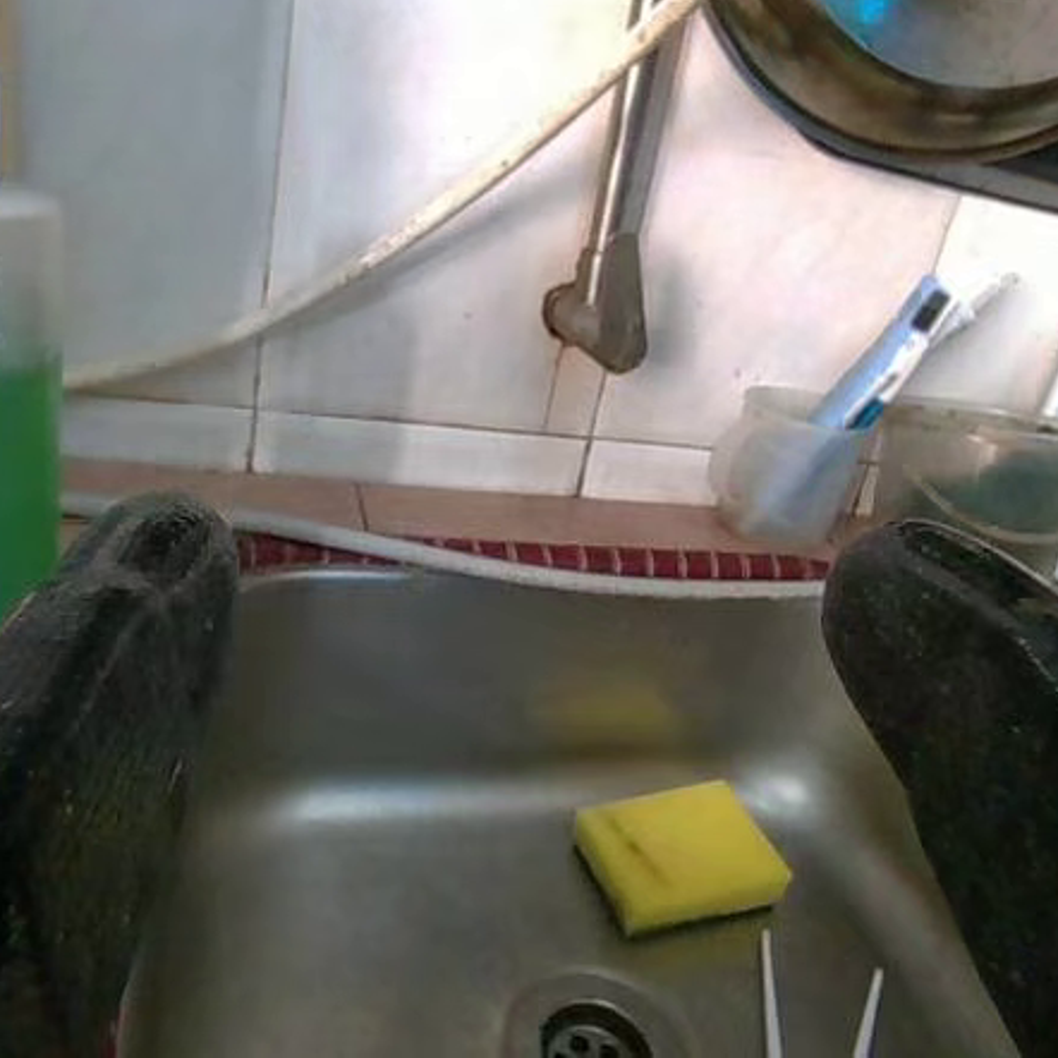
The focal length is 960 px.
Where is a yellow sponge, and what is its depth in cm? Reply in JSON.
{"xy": [678, 855], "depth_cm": 49.5}
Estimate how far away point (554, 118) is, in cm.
41.4
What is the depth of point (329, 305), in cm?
49.7
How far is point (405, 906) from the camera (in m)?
0.473
